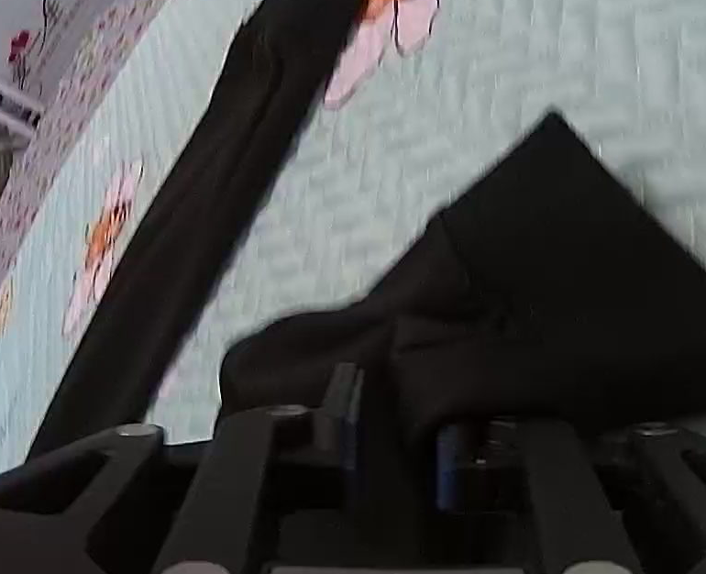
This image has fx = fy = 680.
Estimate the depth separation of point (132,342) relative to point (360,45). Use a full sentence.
The depth of point (132,342) minus the depth of point (360,45) comes out to 6.2 centimeters.

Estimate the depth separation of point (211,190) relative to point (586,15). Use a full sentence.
The depth of point (211,190) minus the depth of point (586,15) comes out to 15.2 centimeters.

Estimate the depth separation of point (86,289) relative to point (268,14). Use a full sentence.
The depth of point (86,289) minus the depth of point (268,14) comes out to 19.1 centimeters.

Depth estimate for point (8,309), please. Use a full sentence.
In camera coordinates, point (8,309) has a depth of 86.7 centimeters.

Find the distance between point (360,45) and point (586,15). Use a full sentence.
Between point (360,45) and point (586,15), the distance is 14.9 centimeters.

